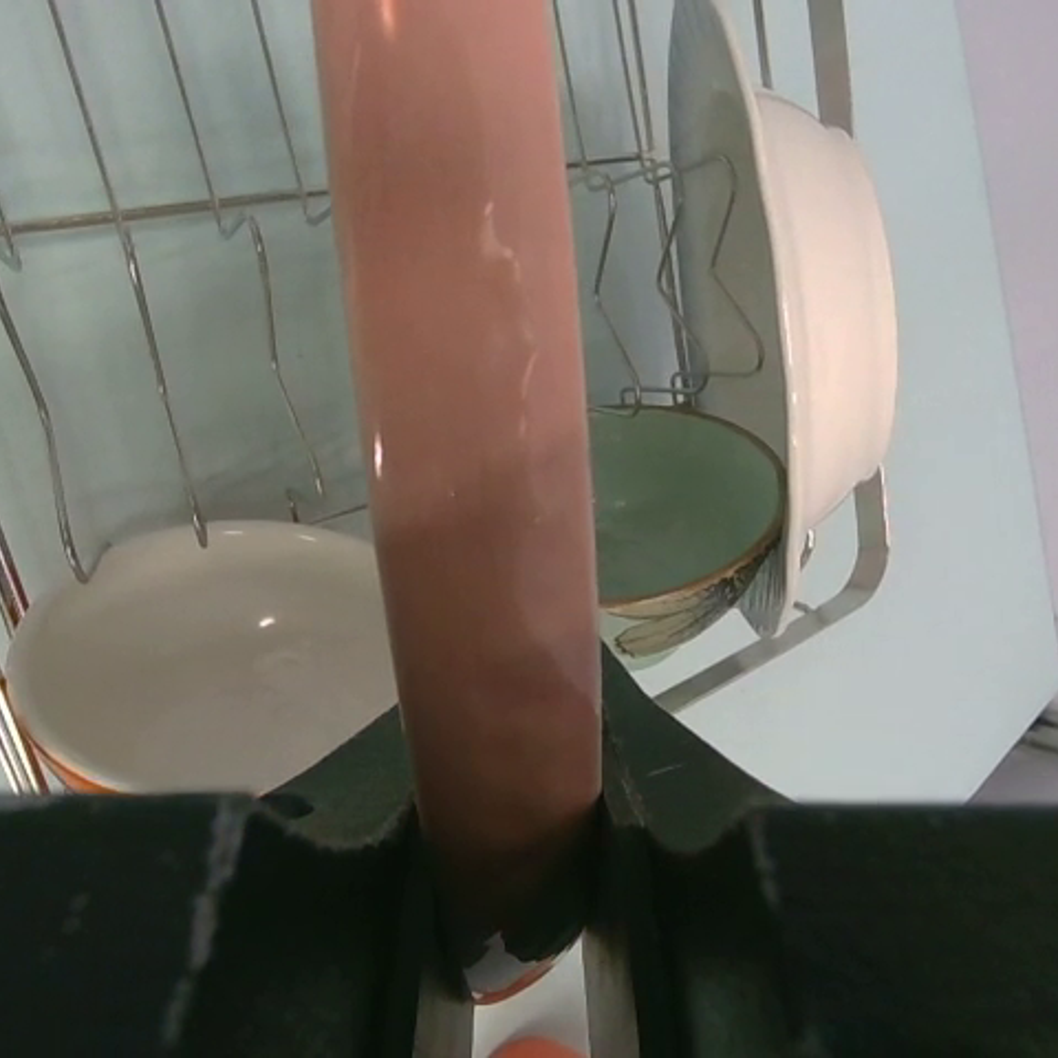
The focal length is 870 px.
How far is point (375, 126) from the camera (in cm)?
6.1
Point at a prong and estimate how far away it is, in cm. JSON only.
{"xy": [144, 314], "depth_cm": 29.4}
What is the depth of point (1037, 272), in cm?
53.5
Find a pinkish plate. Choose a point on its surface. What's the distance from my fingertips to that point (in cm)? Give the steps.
Where the fingertips would meet: at (521, 626), depth ≈ 14.9 cm
Pinkish plate: at (459, 444), depth ≈ 6.6 cm
Ahead = object depth − fingertip depth = 6.6 − 14.9 = -8.3 cm
Right of the fingertips ≈ -0.4 cm
Down from the fingertips ≈ -2.3 cm
Straight-line distance = √(ahead² + right² + down²) = √((-8.3)² + (-0.4)² + (-2.3)²) = 8.6 cm
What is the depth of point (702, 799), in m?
0.073
